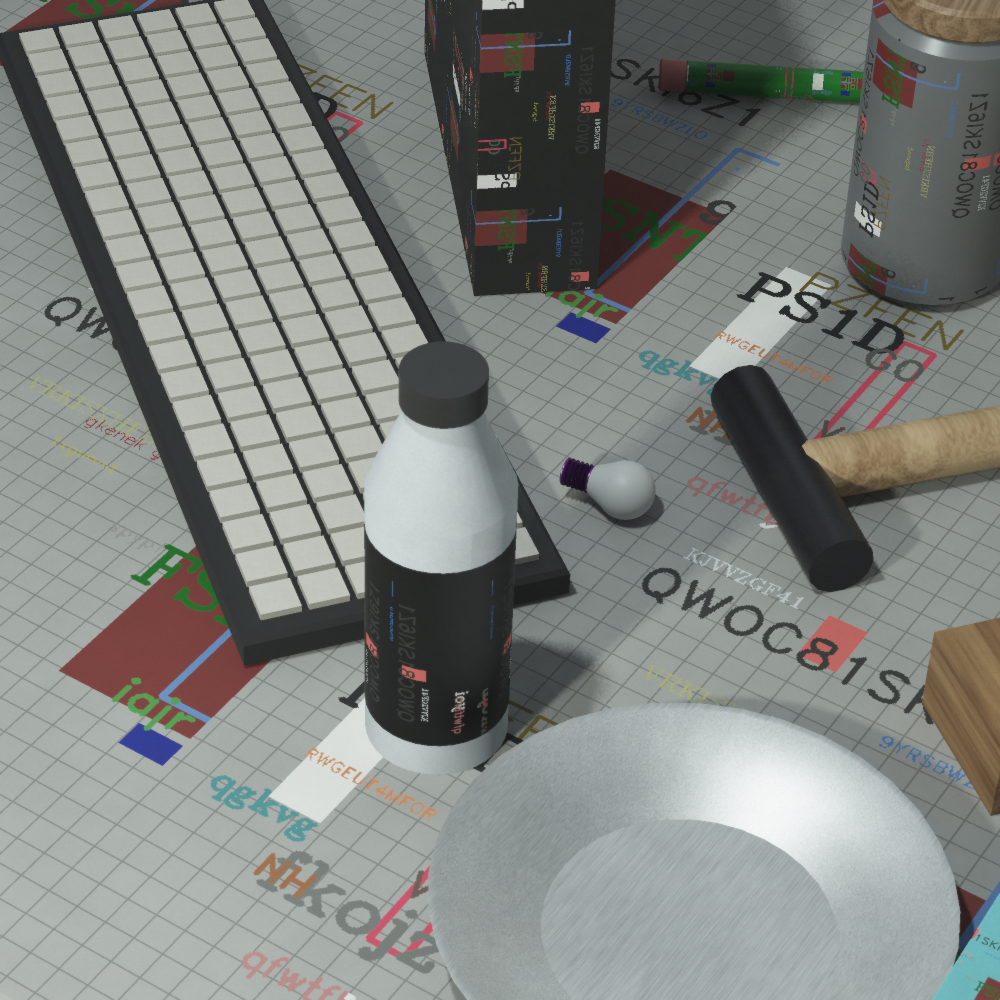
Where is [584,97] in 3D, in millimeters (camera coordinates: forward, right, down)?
(1216, 35, -166)

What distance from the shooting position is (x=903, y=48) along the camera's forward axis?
120.0cm

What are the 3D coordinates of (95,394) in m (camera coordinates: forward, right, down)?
(1.222, -0.168, -0.044)

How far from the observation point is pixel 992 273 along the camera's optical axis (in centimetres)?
127.7

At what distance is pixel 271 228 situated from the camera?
1.283m

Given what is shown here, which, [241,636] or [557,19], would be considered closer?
[241,636]

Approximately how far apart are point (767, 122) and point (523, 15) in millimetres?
231

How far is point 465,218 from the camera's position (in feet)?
4.234

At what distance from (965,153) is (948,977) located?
415 millimetres

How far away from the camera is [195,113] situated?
1.347 metres

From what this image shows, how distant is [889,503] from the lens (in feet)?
3.890

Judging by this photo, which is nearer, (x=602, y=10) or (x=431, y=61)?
(x=602, y=10)

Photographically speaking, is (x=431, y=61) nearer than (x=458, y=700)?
No

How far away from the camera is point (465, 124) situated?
4.156ft

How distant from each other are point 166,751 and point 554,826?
0.147 m

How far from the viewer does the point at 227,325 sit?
4.041 feet
